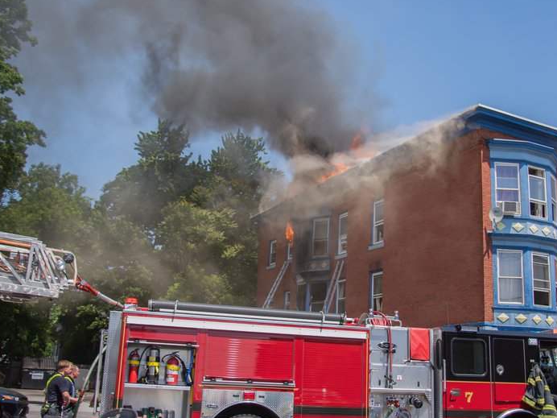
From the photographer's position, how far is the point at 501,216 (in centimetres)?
1896

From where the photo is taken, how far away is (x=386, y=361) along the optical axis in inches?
410

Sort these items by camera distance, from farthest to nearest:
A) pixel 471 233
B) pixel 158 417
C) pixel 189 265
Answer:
pixel 189 265 > pixel 471 233 > pixel 158 417

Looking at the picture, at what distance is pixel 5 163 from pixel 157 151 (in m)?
9.51

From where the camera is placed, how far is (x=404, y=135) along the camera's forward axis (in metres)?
21.0

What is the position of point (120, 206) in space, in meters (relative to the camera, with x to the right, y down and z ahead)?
(-8.27, -0.12, 35.33)

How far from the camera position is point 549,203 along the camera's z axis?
20141 mm

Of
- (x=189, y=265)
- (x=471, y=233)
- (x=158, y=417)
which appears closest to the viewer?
(x=158, y=417)

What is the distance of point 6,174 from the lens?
24892mm

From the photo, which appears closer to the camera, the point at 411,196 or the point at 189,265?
the point at 411,196

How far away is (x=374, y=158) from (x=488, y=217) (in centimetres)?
432

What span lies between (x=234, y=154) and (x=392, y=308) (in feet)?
29.8

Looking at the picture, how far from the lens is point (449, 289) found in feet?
65.7

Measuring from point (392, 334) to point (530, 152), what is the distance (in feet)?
39.4

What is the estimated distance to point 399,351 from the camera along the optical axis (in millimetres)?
10487

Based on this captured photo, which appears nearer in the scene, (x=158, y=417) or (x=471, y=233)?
(x=158, y=417)

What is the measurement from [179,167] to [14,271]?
81.8ft

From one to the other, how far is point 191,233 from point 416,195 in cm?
1456

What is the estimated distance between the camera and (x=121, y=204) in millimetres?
35396

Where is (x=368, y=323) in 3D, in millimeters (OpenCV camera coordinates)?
(1517, 1926, 10971)

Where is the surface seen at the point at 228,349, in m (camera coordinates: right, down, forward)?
(-0.73, 2.10, 9.84)

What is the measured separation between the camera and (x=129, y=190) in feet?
118

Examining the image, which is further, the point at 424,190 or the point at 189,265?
the point at 189,265
